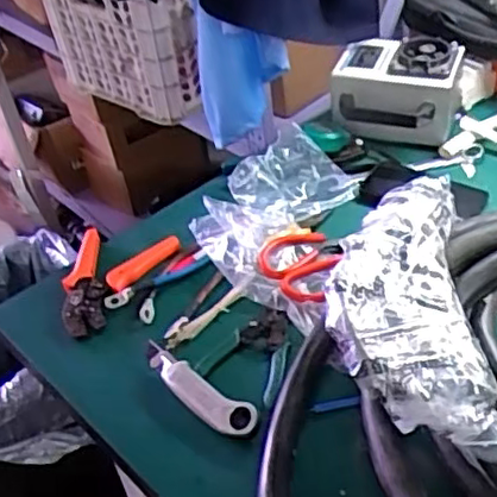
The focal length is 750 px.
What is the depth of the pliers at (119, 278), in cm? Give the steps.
Opposite edges: (174, 235), (73, 338)
Physical size parallel to the image plane: about 18.3 cm
Size in pixels = sqrt((174 - 73)^2 + (338 - 235)^2) = 144 px
Distance = focal length * physical size / size in pixels = 750 * 18.3 / 144 = 95.3 cm
